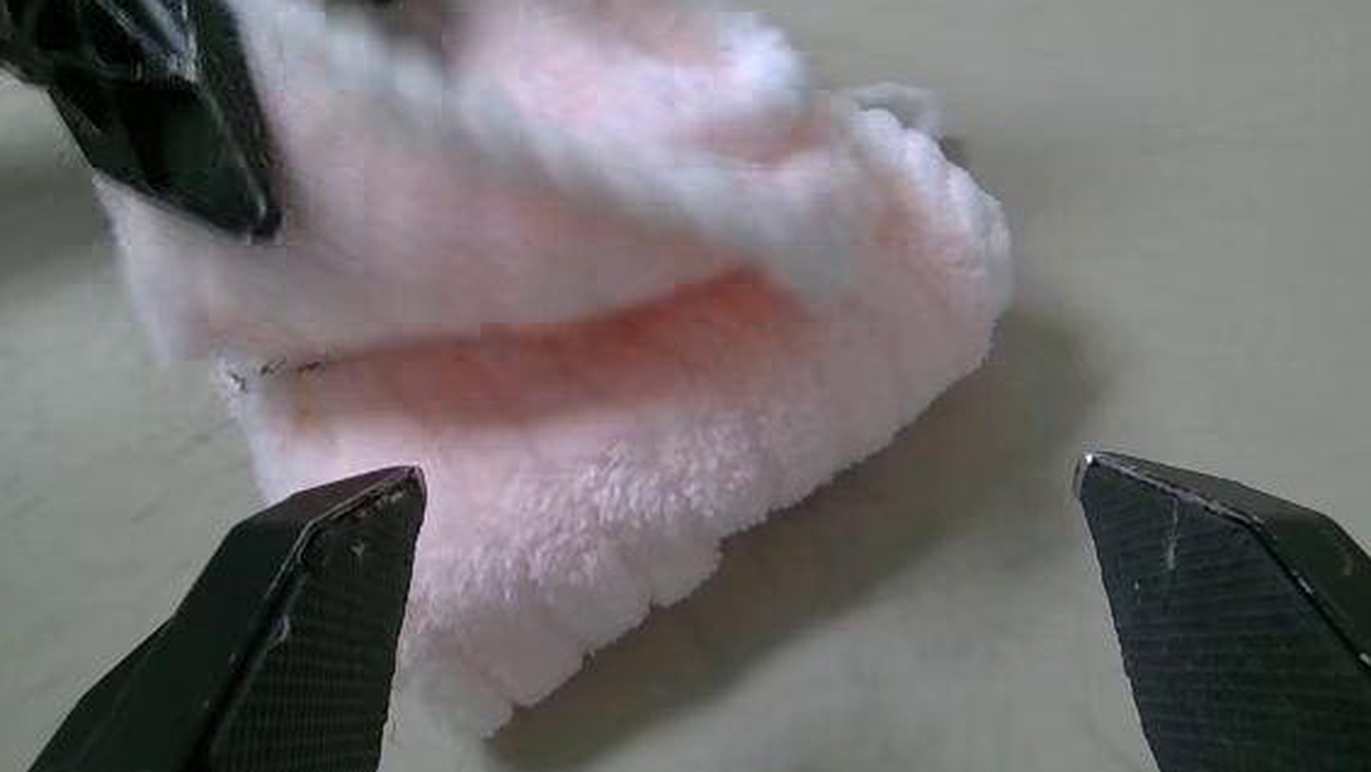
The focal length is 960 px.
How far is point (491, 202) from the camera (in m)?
0.118
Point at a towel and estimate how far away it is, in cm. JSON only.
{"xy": [617, 275], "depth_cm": 13.1}
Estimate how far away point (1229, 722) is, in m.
0.076
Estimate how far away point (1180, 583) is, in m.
0.083
